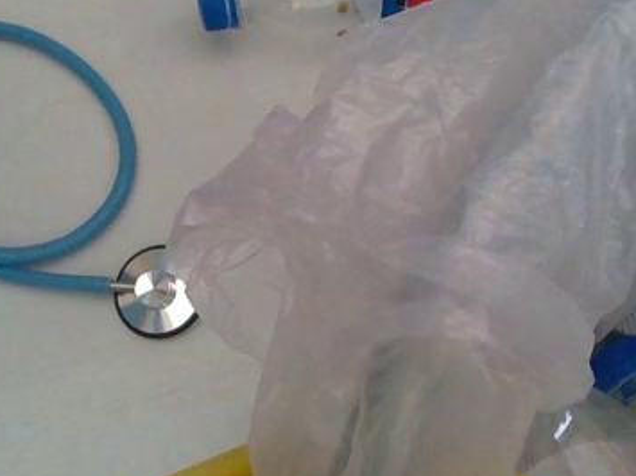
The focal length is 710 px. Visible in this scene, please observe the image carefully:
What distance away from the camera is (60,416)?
0.328m

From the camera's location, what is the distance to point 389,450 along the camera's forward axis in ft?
0.219

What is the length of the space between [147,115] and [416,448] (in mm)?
343

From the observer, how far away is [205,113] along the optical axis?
0.386m

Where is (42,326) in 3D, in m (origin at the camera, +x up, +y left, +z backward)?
(-0.043, 0.133, -0.341)

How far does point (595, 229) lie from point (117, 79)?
0.347 metres

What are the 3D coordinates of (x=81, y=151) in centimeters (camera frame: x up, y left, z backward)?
(4.6, 12.5, -37.2)

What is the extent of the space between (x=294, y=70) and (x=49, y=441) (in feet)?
0.758

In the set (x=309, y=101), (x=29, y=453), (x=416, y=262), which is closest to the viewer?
(x=416, y=262)

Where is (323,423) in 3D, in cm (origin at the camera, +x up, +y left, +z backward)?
(-1.9, -0.1, -7.2)

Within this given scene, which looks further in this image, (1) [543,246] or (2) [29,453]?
(2) [29,453]

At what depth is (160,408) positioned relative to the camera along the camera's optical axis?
333 mm

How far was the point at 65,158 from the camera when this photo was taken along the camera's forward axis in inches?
14.56

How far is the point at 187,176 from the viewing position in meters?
0.375

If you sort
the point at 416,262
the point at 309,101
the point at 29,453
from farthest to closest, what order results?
the point at 309,101
the point at 29,453
the point at 416,262

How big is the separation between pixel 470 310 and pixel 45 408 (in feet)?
0.987

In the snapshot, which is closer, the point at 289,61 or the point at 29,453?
the point at 29,453

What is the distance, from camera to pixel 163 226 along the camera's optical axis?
1.190 feet

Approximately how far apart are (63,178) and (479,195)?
0.324 meters

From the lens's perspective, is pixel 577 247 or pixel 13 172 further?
pixel 13 172

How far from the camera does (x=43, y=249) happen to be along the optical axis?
346mm

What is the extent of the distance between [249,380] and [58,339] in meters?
0.094

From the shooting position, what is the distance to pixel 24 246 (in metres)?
0.352
